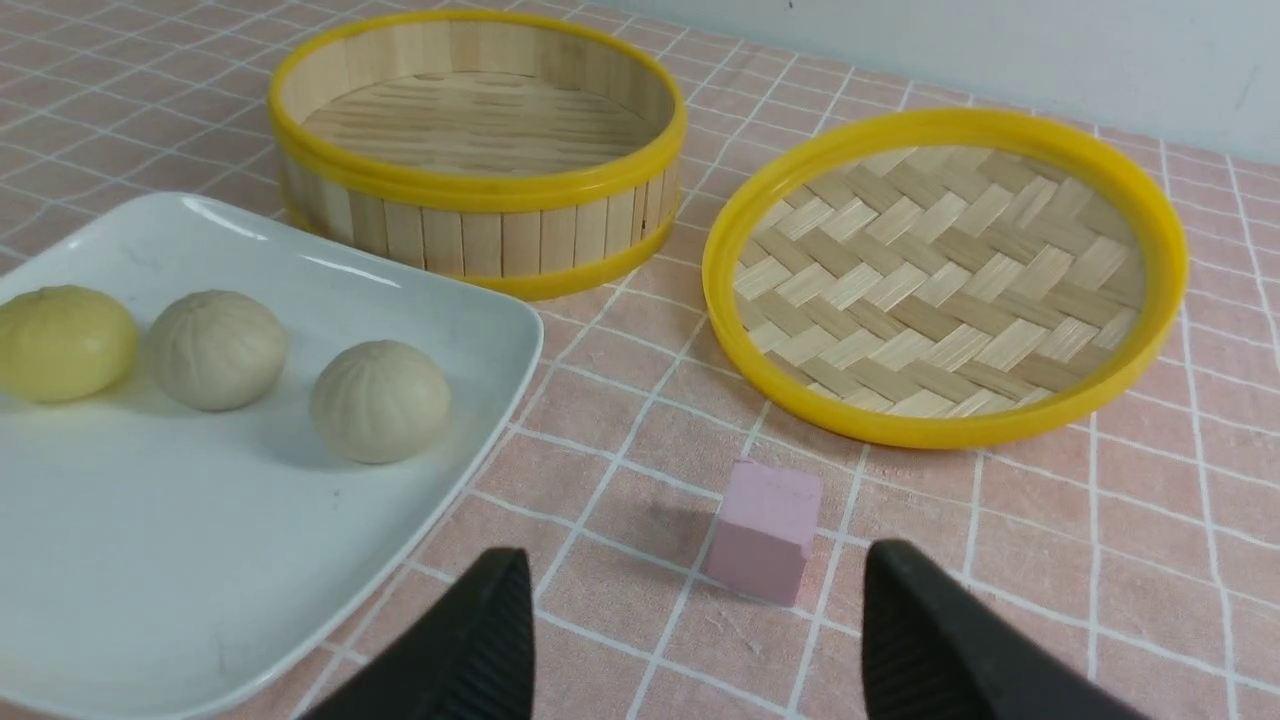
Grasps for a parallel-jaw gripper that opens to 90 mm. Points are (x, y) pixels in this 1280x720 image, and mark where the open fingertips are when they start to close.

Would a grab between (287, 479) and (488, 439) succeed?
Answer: No

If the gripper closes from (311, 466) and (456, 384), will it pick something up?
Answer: Yes

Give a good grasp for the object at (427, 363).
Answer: [[318, 502], [445, 353]]

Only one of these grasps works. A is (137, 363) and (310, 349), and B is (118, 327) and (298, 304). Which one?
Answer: A

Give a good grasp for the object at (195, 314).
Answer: [[131, 389], [313, 356]]

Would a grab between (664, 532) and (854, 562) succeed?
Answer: Yes

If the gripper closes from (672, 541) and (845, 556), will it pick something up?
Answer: Yes

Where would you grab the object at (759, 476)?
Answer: [[689, 526], [833, 566]]

